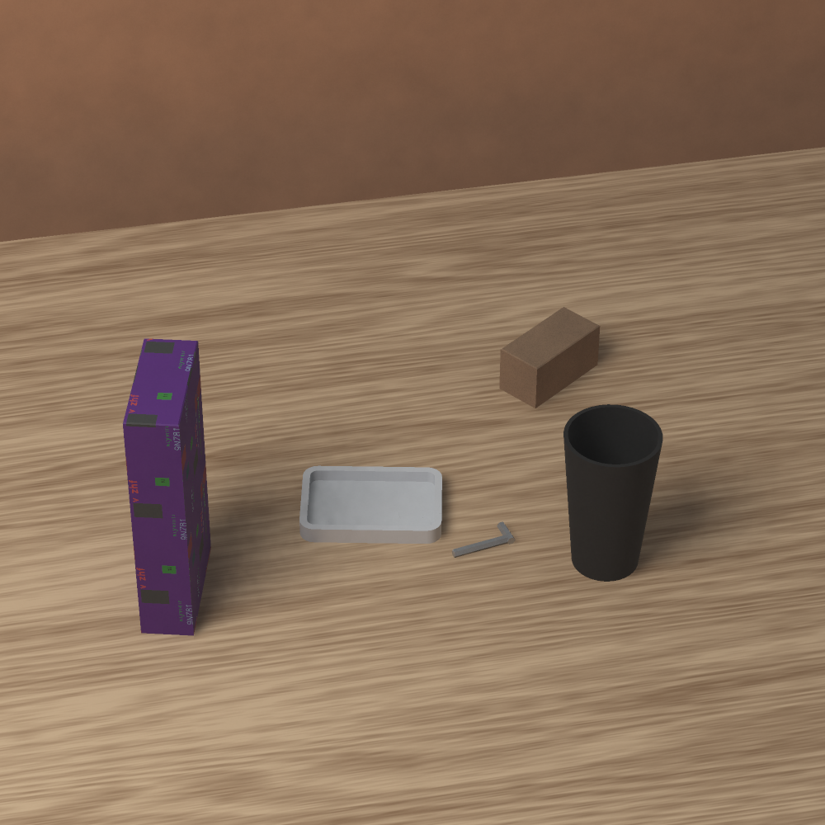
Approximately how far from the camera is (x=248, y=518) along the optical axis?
1845 mm

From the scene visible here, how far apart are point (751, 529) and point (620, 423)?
0.14 meters

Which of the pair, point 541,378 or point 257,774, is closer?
point 257,774

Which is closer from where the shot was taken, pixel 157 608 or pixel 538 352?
pixel 157 608

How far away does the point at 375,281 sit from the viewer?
2.07 m

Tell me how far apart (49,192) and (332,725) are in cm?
72.5

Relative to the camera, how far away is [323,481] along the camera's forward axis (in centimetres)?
187.3

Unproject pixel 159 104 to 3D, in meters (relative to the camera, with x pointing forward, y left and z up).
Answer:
(2.194, 0.218, 0.266)

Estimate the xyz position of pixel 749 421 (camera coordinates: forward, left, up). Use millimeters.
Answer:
(1934, -256, -7)

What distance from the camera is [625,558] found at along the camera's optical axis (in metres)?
1.78

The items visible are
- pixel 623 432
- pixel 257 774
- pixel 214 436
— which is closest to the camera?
pixel 257 774

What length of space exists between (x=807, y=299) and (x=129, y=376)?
54.8 cm

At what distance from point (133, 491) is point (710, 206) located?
0.69 metres

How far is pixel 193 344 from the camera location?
1699 mm

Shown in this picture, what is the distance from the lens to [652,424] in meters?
1.75

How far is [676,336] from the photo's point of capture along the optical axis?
2018 mm

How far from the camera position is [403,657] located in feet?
5.68
